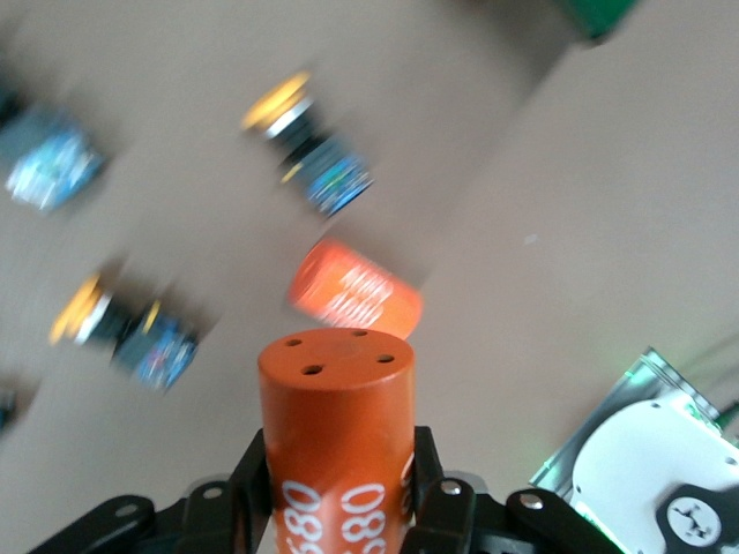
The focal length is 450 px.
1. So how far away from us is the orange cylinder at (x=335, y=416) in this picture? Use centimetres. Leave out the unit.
10.8
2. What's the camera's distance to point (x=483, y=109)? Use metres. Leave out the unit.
0.314
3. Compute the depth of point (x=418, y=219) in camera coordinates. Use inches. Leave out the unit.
13.1
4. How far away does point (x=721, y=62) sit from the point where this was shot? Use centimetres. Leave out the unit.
35.6
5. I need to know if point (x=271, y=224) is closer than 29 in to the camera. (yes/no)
Yes
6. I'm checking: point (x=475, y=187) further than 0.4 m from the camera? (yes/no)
No
